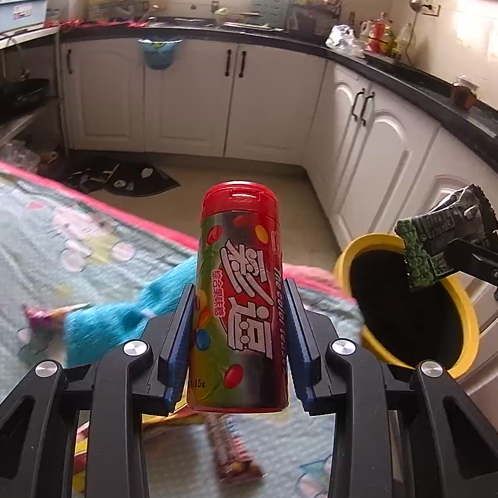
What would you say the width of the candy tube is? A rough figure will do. 30 mm
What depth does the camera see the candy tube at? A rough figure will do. 98 mm
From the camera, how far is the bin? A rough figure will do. 341 mm
